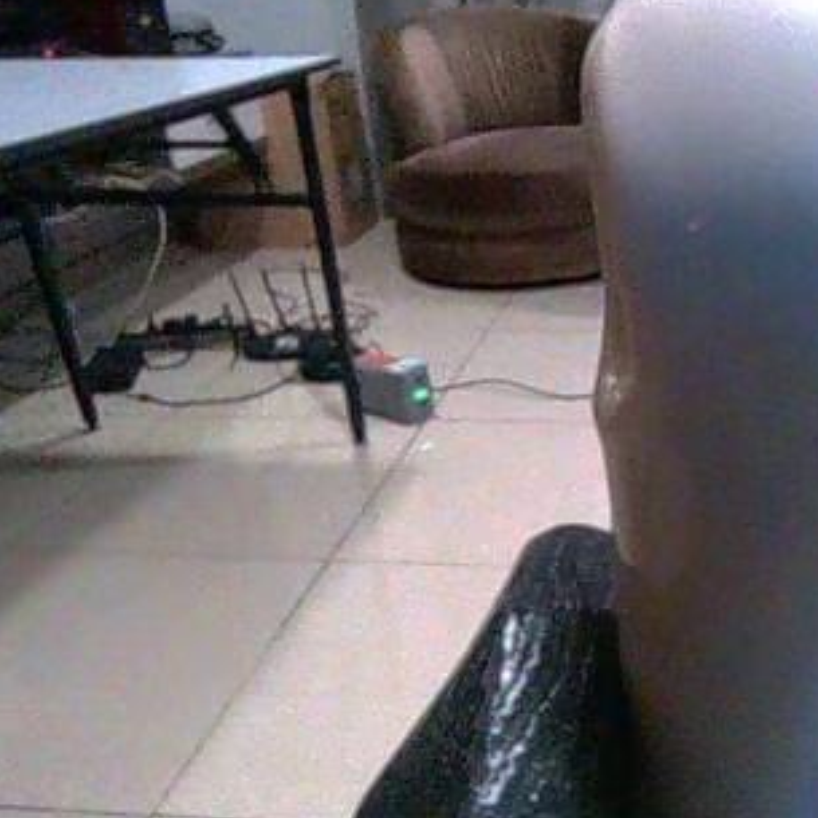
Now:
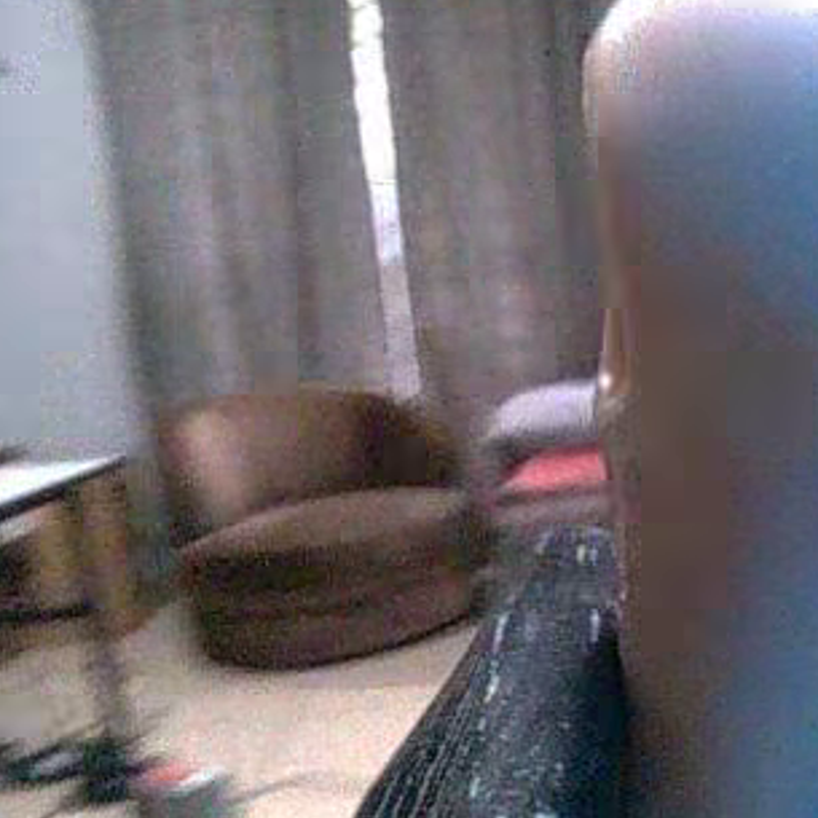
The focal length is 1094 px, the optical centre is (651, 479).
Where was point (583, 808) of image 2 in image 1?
on the gripper
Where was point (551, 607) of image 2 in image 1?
on the gripper
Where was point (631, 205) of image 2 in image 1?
on the gripper
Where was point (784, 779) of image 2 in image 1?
moved
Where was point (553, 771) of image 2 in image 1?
on the gripper
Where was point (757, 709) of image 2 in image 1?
moved
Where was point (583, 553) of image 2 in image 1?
on the gripper
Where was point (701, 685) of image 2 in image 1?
on the gripper
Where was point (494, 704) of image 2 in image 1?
on the gripper
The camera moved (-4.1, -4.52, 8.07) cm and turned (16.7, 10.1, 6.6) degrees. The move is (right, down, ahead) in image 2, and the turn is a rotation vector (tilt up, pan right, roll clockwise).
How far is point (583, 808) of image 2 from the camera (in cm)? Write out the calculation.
In image 1: it moves with the camera, so can't triangulate
Estimated depth ≈ 6.0 cm
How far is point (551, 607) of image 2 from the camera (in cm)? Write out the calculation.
In image 1: it moves with the camera, so can't triangulate
Estimated depth ≈ 7.3 cm
